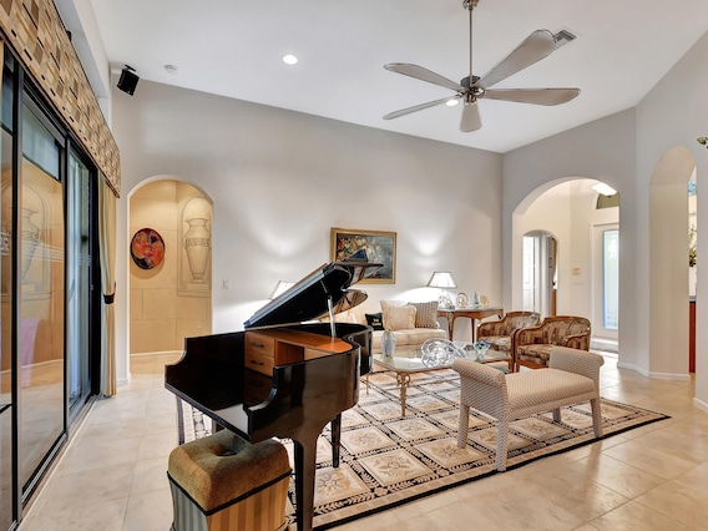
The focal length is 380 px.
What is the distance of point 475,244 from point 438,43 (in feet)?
13.5

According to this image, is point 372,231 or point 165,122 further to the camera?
point 372,231

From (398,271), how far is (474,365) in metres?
3.74

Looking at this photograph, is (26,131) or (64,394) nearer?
(26,131)

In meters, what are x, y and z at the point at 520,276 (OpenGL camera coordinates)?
(3.21, -0.20, -7.43)

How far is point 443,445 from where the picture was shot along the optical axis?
2.96 metres

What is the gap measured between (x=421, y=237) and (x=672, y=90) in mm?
3674

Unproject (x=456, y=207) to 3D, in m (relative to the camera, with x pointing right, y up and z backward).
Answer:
(1.89, 1.07, -7.08)

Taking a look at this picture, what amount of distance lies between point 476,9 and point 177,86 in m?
3.64

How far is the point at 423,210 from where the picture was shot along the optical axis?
674 cm

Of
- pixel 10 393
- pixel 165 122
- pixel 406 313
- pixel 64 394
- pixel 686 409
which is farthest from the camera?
pixel 406 313

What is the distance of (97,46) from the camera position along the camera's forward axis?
357 cm

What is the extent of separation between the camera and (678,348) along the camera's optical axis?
193 inches

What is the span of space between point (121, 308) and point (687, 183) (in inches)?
284

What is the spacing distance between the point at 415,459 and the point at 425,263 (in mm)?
4337

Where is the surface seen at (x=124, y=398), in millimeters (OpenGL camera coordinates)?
(-2433, -1404, -4007)

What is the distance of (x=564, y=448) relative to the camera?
9.59 feet

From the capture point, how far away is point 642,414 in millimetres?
3643

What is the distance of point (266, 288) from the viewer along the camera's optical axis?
17.5 feet

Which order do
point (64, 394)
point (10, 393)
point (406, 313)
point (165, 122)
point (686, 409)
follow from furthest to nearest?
point (406, 313), point (165, 122), point (686, 409), point (64, 394), point (10, 393)

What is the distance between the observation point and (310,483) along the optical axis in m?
1.72

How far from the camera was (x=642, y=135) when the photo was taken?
5170mm

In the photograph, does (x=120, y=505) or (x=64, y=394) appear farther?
(x=64, y=394)
